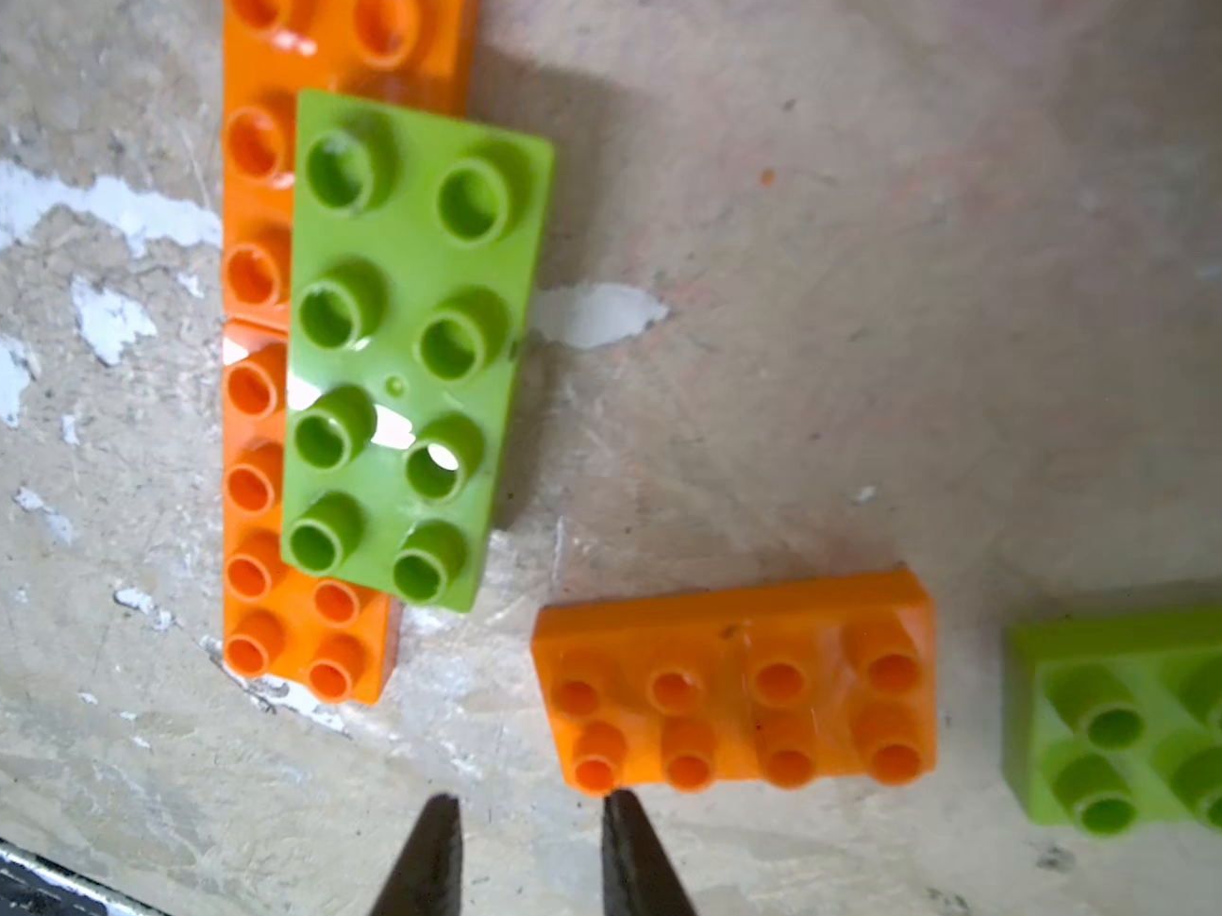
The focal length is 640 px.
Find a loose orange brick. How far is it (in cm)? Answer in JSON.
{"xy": [737, 688], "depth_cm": 10.5}
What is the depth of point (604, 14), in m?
0.08
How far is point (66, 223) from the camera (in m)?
0.11
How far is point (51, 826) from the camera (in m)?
0.17
